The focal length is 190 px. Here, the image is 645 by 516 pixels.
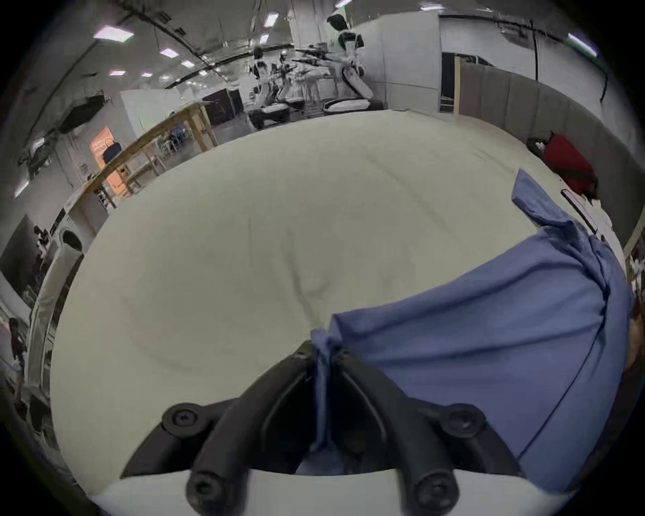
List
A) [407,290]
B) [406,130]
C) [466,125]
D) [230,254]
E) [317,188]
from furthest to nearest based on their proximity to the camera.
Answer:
[466,125]
[406,130]
[317,188]
[230,254]
[407,290]

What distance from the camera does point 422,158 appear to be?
0.281 meters

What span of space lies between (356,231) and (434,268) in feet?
0.261

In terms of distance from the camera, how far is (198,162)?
1.684 ft

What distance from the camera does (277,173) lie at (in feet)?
0.969

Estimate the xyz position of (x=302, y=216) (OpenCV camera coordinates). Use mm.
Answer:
(-22, -46, 207)

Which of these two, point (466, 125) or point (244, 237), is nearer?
point (244, 237)

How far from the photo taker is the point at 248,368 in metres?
0.112

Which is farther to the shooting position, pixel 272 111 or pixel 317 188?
pixel 272 111

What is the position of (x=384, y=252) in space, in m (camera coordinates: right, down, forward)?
(0.053, -0.005, 0.160)

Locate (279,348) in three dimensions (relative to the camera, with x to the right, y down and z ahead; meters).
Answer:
(-0.030, 0.061, 0.120)

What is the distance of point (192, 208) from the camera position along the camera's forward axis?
275 millimetres

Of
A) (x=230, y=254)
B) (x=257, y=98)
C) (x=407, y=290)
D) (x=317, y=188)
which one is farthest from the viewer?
(x=257, y=98)

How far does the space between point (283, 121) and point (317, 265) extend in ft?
11.712

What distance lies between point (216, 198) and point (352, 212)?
23.0cm

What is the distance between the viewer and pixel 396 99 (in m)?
2.066

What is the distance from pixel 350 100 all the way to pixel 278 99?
8.819ft

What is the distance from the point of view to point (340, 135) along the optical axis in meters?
0.407

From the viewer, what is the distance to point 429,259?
0.149 m

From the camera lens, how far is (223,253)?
188 millimetres

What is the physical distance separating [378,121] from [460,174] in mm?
408

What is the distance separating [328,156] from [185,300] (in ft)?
1.033

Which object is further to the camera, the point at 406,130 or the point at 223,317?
the point at 406,130
